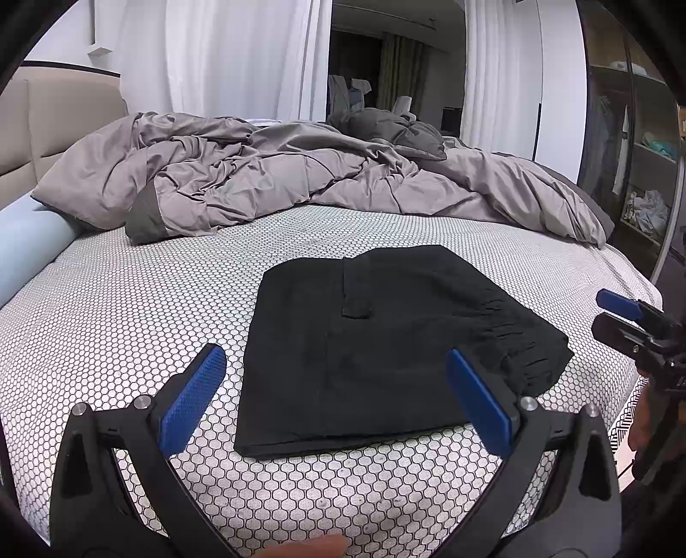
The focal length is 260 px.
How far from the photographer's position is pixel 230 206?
0.599 meters

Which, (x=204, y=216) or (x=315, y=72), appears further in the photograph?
(x=315, y=72)

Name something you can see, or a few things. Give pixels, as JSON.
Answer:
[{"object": "bed sheet", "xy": [129, 309]}]

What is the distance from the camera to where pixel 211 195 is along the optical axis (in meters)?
0.597

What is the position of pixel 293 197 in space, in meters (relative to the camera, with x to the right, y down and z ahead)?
(-0.119, -0.216, 0.713)

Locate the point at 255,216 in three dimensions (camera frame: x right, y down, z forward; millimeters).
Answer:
(-204, -151, 646)

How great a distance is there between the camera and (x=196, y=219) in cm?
53.0

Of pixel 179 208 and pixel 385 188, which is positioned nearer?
pixel 179 208

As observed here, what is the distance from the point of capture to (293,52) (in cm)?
123.6

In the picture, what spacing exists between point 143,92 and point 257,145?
1189mm

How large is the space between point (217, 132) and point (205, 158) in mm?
133

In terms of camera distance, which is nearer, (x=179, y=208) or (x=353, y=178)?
(x=179, y=208)

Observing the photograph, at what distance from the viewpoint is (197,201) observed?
552mm

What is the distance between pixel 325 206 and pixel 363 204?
0.385ft

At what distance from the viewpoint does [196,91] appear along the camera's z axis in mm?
1257

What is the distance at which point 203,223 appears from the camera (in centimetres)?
54.2

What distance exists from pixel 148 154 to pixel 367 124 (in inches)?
30.92

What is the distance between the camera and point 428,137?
85.0 centimetres
